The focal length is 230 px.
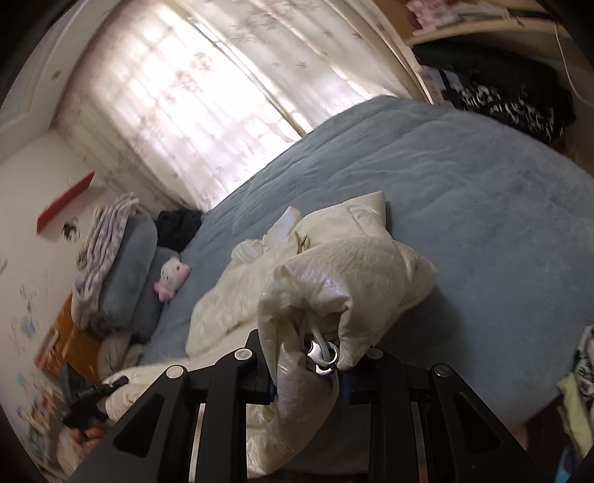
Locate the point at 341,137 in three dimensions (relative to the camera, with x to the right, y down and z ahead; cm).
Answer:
(17.3, -50.9, 94.0)

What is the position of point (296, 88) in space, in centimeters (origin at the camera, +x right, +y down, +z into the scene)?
(-5.2, -123.3, 143.2)

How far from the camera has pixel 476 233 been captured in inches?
11.90

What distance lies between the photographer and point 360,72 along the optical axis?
1.304 m

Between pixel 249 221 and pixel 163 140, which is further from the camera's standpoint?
pixel 163 140

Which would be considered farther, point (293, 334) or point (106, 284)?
point (106, 284)

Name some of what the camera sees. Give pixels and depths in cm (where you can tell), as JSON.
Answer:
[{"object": "metal drawcord toggle", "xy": [319, 356], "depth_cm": 7.9}, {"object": "jacket", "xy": [334, 275]}]

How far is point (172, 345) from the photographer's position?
707 millimetres

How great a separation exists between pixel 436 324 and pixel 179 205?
7.558 feet

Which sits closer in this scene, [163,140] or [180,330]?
[180,330]

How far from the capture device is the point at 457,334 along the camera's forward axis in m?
0.239

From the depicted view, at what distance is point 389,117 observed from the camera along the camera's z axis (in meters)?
0.793

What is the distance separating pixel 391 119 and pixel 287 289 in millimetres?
961

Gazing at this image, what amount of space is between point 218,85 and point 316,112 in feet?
2.723

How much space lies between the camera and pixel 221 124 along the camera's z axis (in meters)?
1.589

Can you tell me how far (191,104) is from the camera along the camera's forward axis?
1.451 meters

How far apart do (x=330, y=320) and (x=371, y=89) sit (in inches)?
74.29

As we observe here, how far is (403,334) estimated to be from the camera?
0.981 ft
